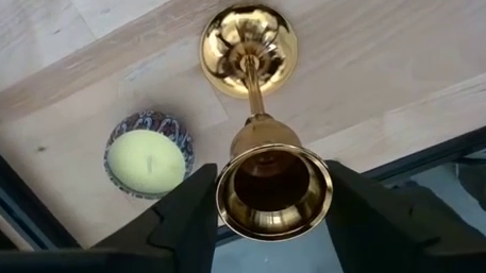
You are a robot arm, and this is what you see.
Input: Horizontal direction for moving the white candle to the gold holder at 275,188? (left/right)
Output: right
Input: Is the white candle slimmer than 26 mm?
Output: no
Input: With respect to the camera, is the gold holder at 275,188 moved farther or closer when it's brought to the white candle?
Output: farther
